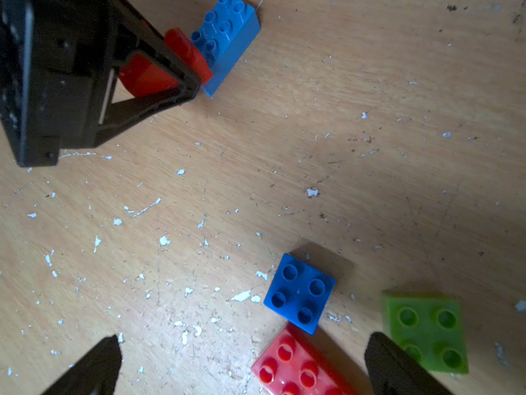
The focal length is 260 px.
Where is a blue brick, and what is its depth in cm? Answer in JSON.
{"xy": [228, 31], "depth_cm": 18.7}
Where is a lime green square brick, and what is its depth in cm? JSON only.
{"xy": [422, 320], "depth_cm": 12.8}
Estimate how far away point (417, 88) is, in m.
0.162
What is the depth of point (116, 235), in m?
0.219
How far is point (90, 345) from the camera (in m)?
0.211
